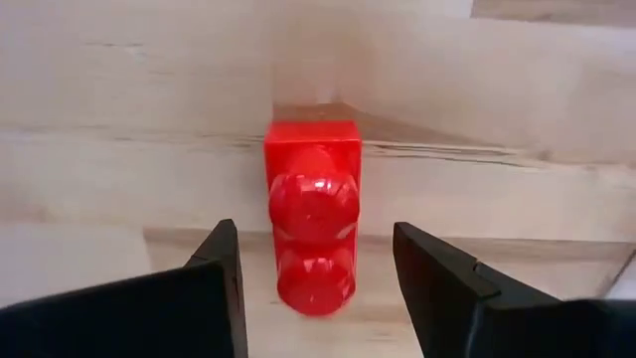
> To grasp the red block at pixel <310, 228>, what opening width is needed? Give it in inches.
Approximately 1.1 inches
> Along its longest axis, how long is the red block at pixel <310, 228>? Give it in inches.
Approximately 2.6 inches
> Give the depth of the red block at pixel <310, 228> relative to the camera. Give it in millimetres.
Approximately 96 millimetres
